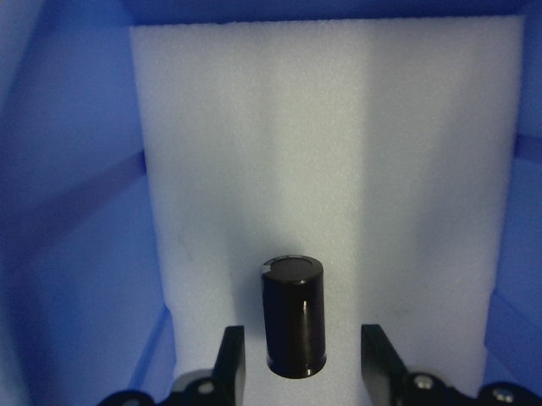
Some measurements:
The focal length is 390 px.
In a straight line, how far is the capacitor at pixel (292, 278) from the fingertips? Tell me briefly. Around 1.4 inches to the capacitor.
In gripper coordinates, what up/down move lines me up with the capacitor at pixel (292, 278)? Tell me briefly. Go 0.8 inches up.
